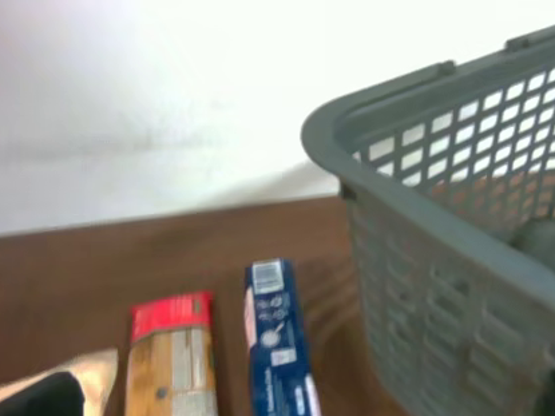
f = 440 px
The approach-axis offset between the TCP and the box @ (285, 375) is 22.0 centimeters.
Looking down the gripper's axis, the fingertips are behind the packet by 24.6 centimeters.
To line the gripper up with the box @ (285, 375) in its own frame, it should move 3.7 centimeters to the left and 20.0 centimeters down.
